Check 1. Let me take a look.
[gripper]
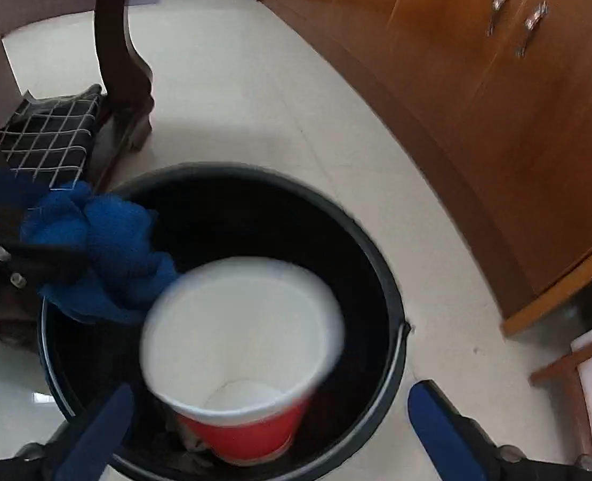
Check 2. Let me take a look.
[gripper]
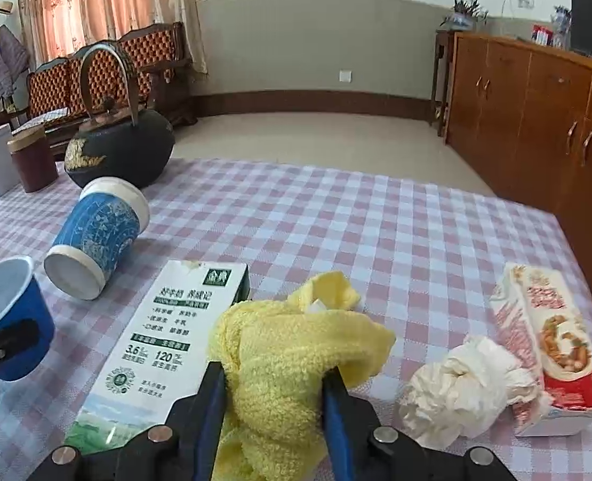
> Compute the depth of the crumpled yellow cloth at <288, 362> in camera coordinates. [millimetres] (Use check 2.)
93
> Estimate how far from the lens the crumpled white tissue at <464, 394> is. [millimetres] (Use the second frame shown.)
111
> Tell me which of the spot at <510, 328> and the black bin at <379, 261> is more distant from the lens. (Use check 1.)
spot at <510, 328>
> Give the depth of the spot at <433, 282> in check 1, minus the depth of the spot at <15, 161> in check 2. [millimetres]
191
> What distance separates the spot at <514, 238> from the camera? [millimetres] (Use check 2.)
272
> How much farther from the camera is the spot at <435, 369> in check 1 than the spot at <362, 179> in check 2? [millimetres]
101
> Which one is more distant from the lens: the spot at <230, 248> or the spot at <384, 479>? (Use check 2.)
spot at <230, 248>
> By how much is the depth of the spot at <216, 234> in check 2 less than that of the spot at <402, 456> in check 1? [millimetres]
87
